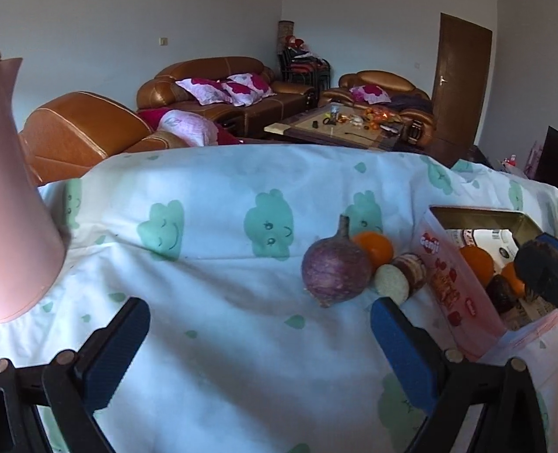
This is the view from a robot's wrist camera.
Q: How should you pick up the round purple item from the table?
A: Close your fingers gently around its round body so that you don't bruise it or snap its stem.
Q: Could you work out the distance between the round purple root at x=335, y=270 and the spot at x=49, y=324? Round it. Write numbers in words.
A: Twenty-two centimetres.
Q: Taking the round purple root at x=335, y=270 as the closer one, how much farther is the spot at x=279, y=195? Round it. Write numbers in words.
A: Seven centimetres.
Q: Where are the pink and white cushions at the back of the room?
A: They are on the brown leather sofas and armchairs.
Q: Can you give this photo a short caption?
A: Robot gripper over a cloth-covered living room table
